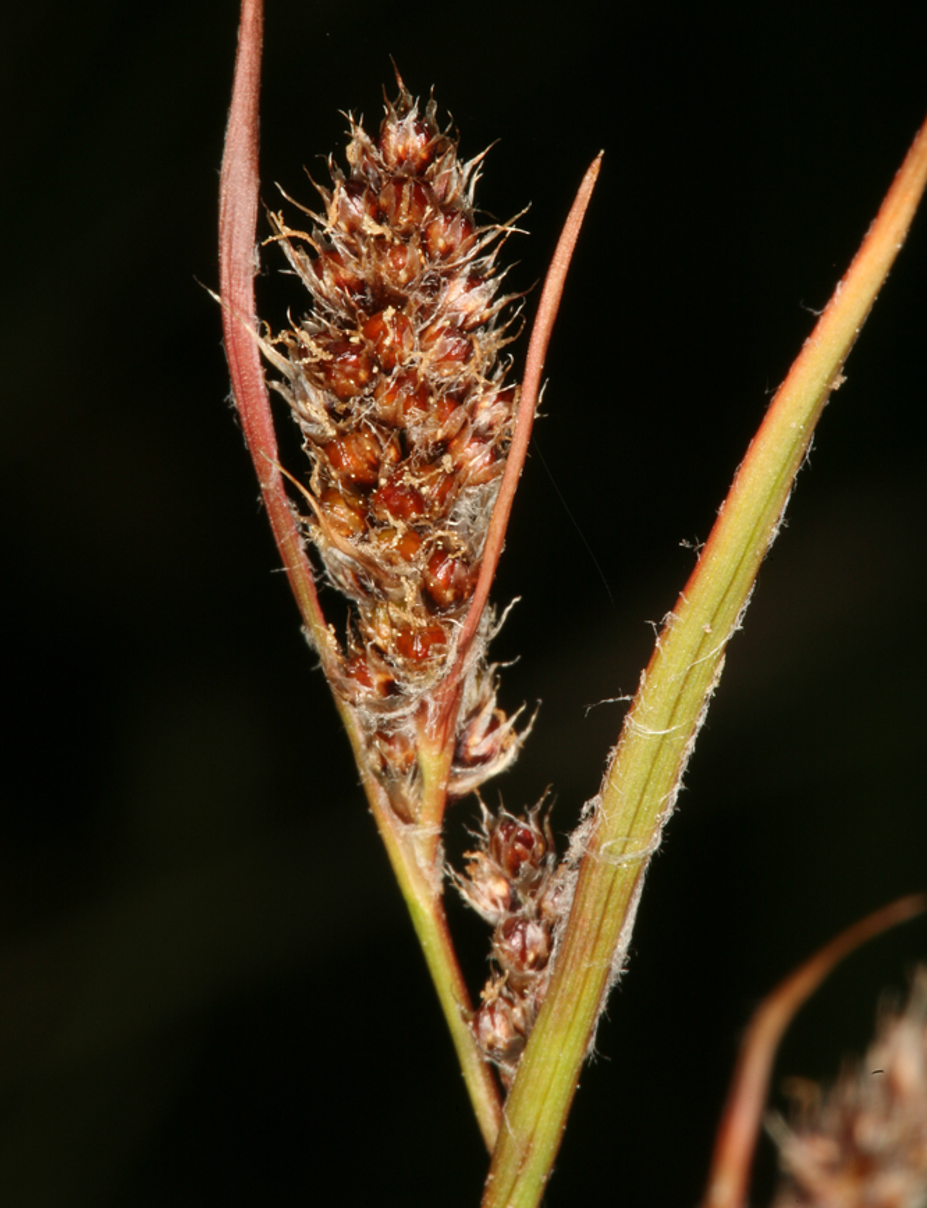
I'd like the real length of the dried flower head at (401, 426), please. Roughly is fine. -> About 2cm
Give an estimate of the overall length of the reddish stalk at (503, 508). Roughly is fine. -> About 2cm
